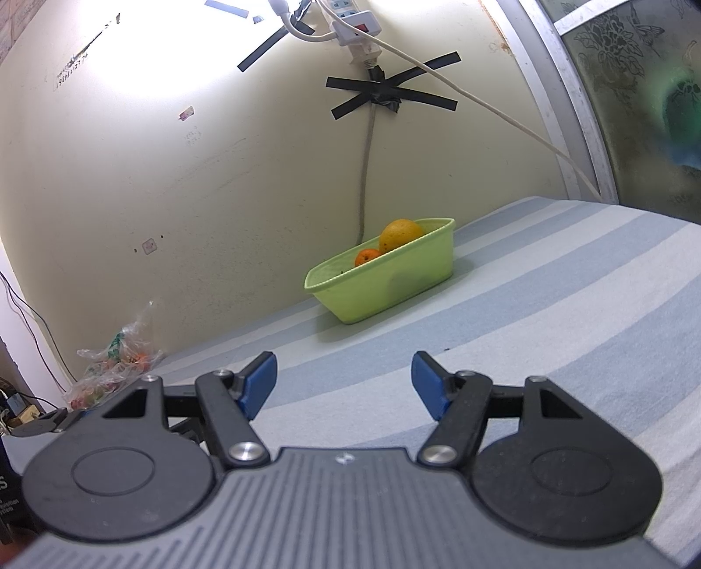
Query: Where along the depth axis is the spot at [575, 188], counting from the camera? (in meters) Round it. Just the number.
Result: 0.43
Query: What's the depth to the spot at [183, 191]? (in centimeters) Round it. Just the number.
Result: 50
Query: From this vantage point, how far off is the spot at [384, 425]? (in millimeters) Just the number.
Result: 171
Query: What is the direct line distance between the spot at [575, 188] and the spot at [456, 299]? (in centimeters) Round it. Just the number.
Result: 37
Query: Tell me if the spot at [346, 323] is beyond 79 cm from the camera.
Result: no
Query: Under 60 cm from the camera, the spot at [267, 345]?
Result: yes
